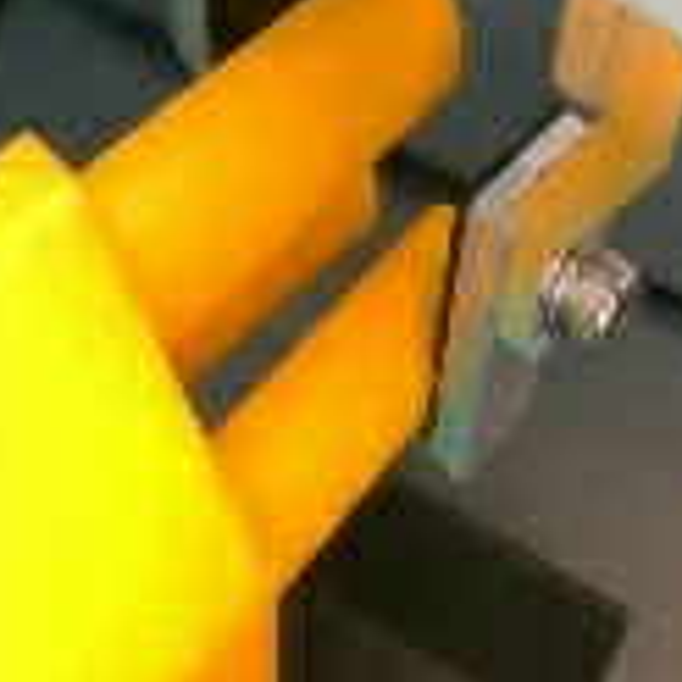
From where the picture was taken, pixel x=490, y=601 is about 284 mm away.
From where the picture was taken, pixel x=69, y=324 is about 90 mm away.
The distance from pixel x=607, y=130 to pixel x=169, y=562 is 71 mm.
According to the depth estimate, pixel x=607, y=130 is 119 mm from the camera.
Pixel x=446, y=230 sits 146 mm from the camera.
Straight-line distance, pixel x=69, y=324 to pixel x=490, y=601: 219 mm.
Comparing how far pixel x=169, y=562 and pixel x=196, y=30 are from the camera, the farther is pixel x=196, y=30.
